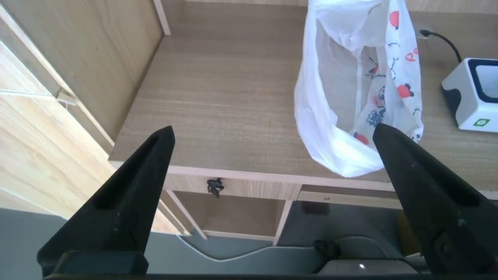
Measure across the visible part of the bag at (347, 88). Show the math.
Real span: about 19.4 cm
Edge pixels: (295, 88), (421, 88)
Apparent span = 421 - 295 = 126 px
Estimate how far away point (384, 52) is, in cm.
43.6
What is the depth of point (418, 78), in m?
0.402
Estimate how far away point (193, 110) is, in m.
0.450
